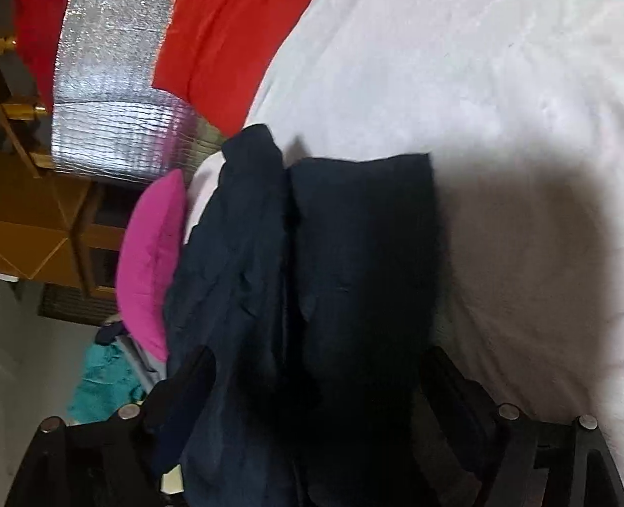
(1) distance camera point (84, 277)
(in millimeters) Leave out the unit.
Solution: 941
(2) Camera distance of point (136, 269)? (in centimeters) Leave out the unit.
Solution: 54.0
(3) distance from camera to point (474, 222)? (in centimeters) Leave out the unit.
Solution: 9.9
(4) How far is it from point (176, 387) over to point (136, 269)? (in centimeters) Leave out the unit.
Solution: 55.4
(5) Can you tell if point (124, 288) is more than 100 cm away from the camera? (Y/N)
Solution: N.
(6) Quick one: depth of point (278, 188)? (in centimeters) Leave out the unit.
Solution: 15.5
